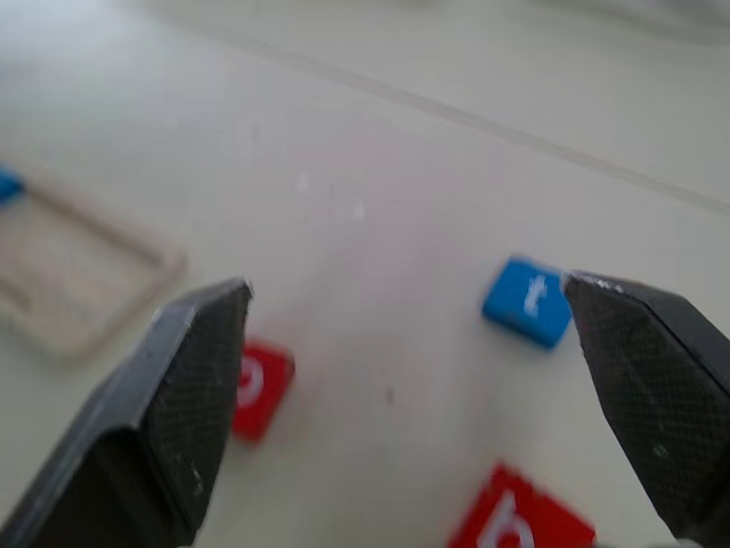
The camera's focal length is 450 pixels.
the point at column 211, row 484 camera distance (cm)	7
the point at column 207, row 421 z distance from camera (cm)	7
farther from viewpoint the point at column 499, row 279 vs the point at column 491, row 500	point at column 499, row 279
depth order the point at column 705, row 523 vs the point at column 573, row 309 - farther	point at column 573, row 309
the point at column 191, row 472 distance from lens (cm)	7
